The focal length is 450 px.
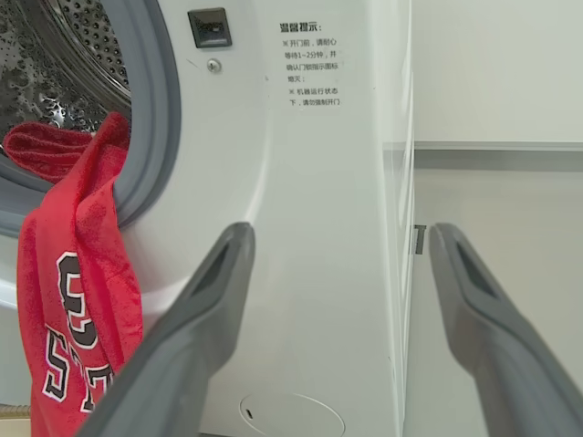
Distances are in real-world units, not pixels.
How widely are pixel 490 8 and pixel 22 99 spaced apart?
66.6 centimetres

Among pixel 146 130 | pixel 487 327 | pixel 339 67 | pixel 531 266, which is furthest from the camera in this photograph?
pixel 531 266

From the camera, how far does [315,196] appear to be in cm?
26.2

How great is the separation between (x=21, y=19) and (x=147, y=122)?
17.57 inches

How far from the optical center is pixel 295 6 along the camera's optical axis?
20.6 cm

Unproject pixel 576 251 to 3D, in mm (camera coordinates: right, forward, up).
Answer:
(424, 634, -49)

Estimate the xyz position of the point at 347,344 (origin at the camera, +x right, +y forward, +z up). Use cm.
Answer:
(4.1, 33.4, -9.6)

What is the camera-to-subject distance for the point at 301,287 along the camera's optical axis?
30.9cm

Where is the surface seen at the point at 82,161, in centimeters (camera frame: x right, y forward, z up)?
(-15.9, 35.0, 4.4)

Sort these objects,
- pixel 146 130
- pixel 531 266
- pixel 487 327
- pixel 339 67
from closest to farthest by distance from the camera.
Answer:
pixel 487 327
pixel 339 67
pixel 146 130
pixel 531 266

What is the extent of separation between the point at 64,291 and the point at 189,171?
132mm

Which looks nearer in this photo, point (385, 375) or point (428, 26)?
point (385, 375)

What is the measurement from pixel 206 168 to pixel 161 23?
86 millimetres

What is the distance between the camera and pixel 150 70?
0.254 metres

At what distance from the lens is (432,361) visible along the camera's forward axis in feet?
1.716

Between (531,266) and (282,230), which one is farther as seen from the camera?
(531,266)

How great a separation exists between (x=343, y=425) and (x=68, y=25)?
24.13 inches

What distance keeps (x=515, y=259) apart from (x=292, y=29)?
564 mm

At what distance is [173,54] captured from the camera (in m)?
0.252

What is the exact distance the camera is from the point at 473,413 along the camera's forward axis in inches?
18.01

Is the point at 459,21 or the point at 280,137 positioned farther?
the point at 459,21

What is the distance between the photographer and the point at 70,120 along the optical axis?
0.608 meters

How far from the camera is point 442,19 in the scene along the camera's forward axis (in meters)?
0.699
